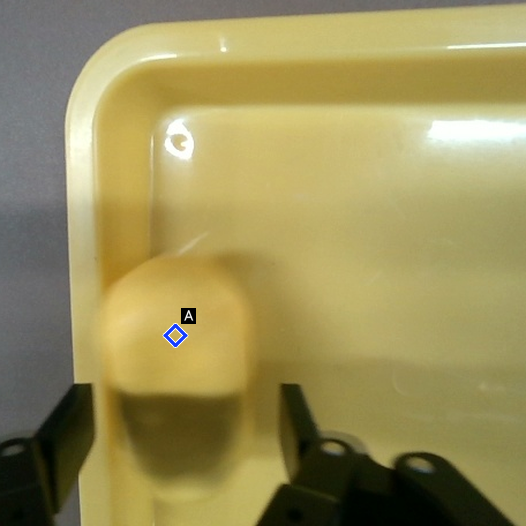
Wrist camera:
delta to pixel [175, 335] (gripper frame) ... left: 0.4 cm, up: 3.3 cm, back: 0.0 cm
